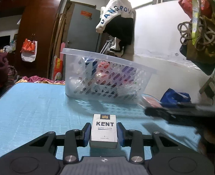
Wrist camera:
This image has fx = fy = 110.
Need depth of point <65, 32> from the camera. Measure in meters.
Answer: 2.300 meters
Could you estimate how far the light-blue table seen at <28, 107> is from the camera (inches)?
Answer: 7.9 inches
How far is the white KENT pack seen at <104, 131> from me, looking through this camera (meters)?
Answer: 0.126 meters
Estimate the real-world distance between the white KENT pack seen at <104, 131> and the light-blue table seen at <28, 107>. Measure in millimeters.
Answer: 186 millimeters
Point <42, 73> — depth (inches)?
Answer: 80.3 inches
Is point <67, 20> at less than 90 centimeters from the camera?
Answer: no
